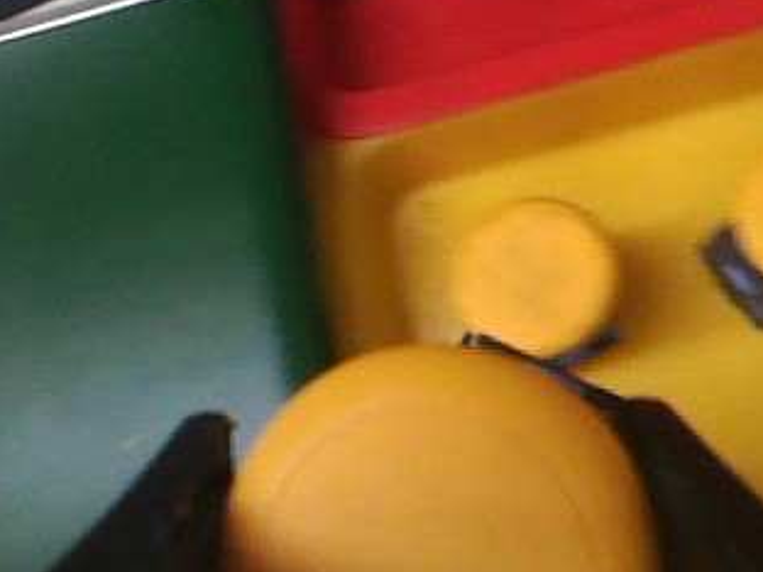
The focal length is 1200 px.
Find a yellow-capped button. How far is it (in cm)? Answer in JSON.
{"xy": [534, 275], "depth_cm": 27.8}
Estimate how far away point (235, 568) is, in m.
0.095
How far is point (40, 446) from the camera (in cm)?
29.3
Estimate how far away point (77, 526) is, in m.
0.287
